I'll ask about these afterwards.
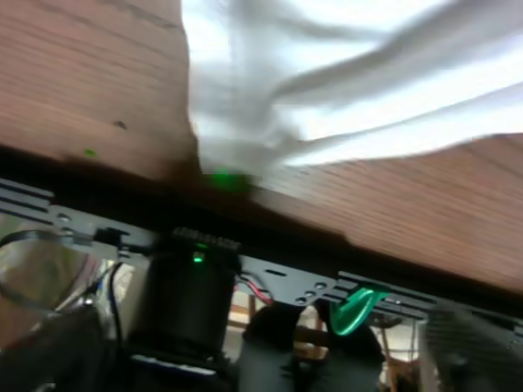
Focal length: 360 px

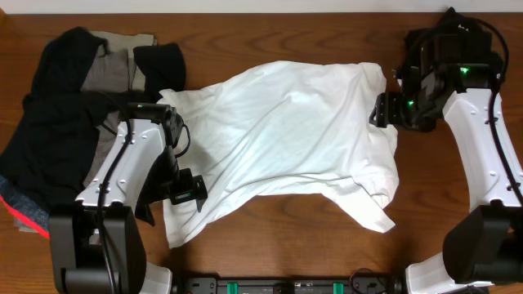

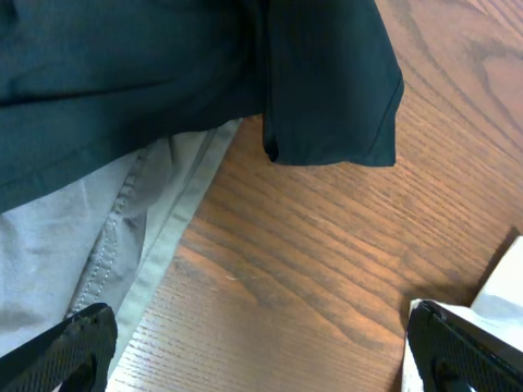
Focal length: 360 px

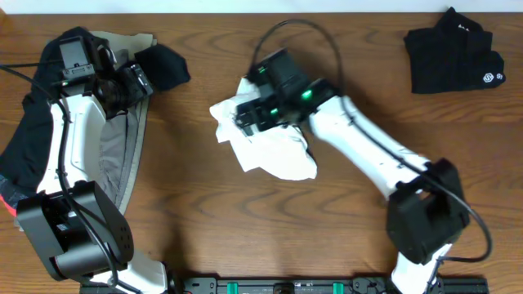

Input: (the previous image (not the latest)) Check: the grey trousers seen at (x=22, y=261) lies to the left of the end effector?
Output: Yes.
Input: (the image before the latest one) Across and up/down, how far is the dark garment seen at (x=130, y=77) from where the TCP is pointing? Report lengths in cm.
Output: 6.4 cm to the left and 4.9 cm up.
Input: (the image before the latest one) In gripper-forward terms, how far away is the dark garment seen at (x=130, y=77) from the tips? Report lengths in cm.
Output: 10.9 cm.
